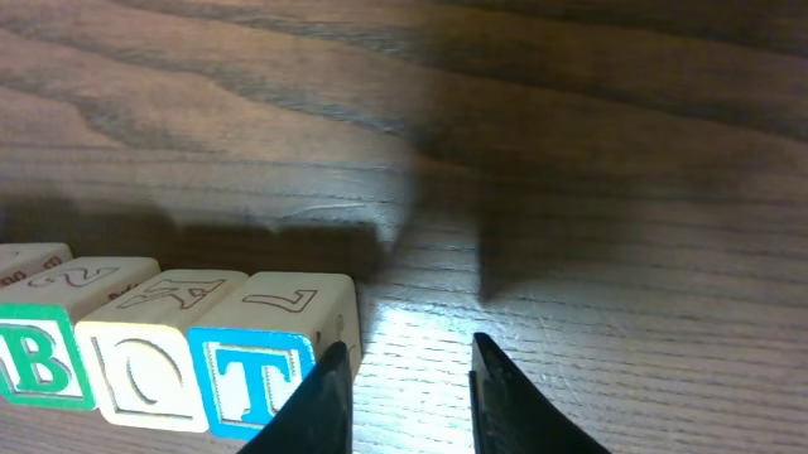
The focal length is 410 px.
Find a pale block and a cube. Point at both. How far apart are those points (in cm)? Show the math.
Pale block: pixel (27, 257), depth ≈ 11.6 cm
Cube: pixel (265, 333), depth ≈ 8.7 cm
Gap in the image plane ≈ 7.9 cm
Depth gap = 11.6 − 8.7 = 2.9 cm
Total distance = √(gap in the image plane² + depth gap²) = √(7.9² + 2.9²) = 8.4 cm
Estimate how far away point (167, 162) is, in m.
0.112
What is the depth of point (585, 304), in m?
0.103
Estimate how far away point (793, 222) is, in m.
0.089
